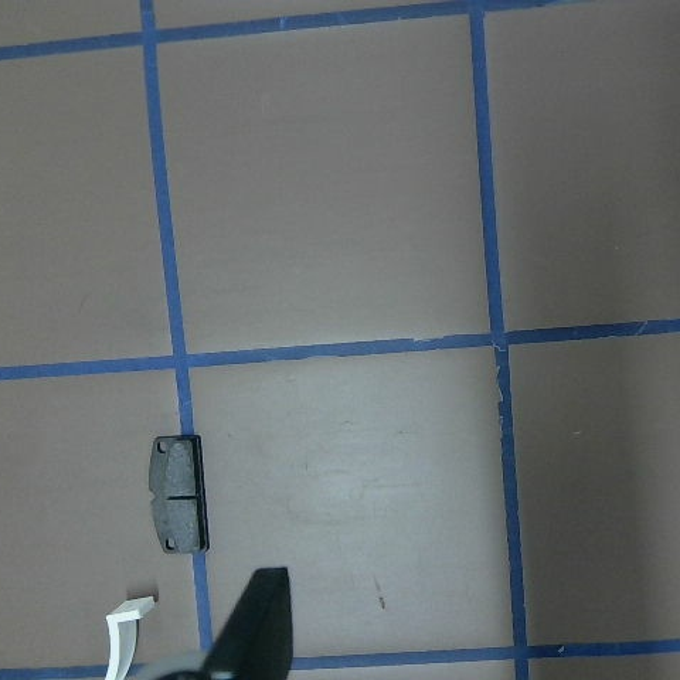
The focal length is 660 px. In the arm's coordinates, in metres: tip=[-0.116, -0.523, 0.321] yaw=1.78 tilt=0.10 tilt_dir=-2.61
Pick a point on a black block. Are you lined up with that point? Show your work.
Black block: at (177, 492)
Where the gripper would land: (471, 412)
Error right in the image: about -0.221 m
Error up in the image: about -0.056 m
Image right, in the arm's axes = (cos(yaw), sin(yaw)) = (cos(1.78), sin(1.78)) = (-0.208, 0.978)
Image up, in the arm's axes = (-sin(yaw), cos(yaw)) = (-0.978, -0.208)
Move = error right * image right + error up * image up = -0.221 * (-0.208, 0.978) + (-0.056) * (-0.978, -0.208) = (0.101, -0.204) m
New position = tip + move = (-0.116, -0.523) + (0.101, -0.204) = (-0.015, -0.727) m
Length of the move = sqrt(0.101^2 + (-0.204)^2) = 0.228 m
Lined up (within 0.02 m)? 0.228 >= 0.02, so no
